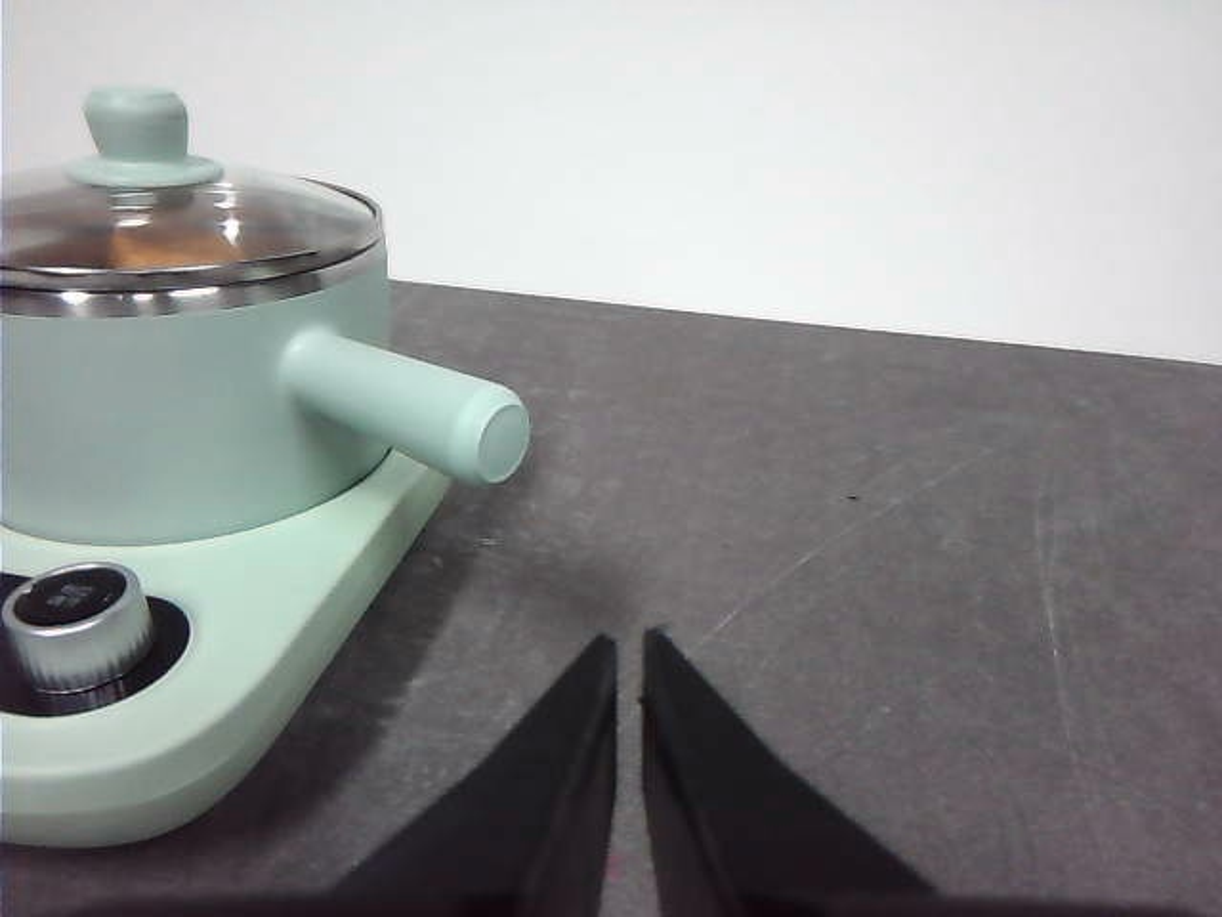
Is the pot handle's width under 0.05 meters? (Y/N)
Y.
Depth reading at the pot handle in meters? Reply in plain English.
Estimated at 0.259 meters.
Work out how far the steamer is from the camera's viewpoint. Use meters. Reply in plain English.
Approximately 0.272 meters.
how far apart the pot handle at [405, 405] and the steamer at [153, 430]
Use meters. Reply in plain English.
About 0.083 meters.
